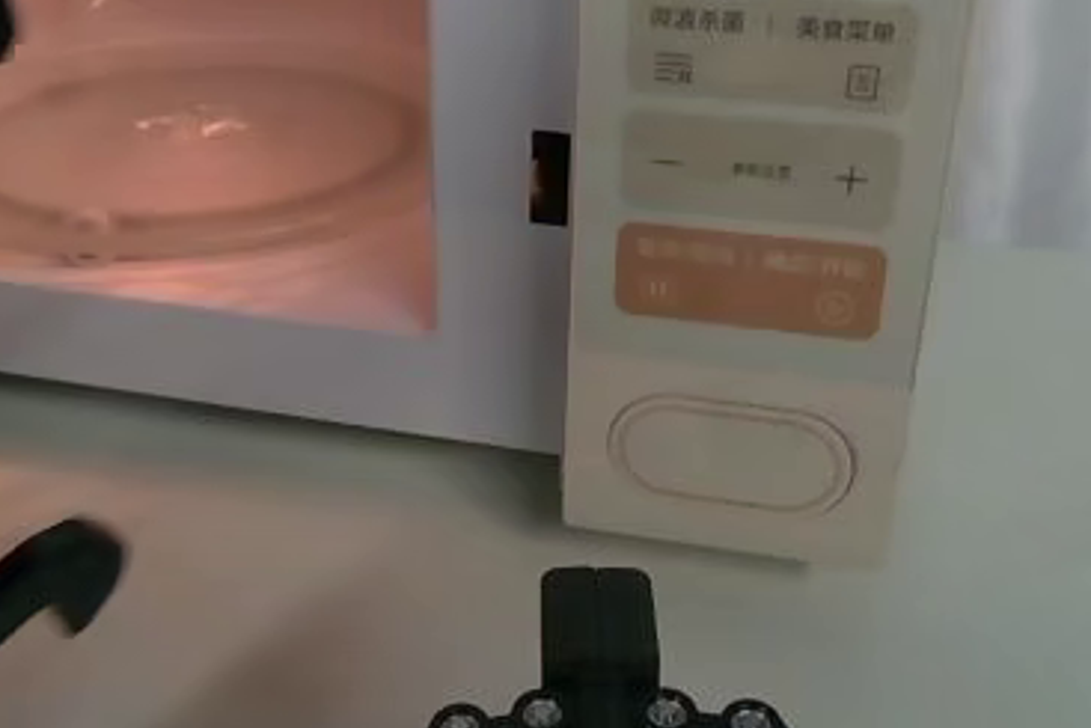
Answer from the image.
Q: distance camera the wide cream button at x=732, y=450
Report lengths in centimeters.
A: 27.7 cm
Q: What size is the wide cream button at x=732, y=450 along its longest edge? Report lengths in centimeters.
A: 5.8 cm
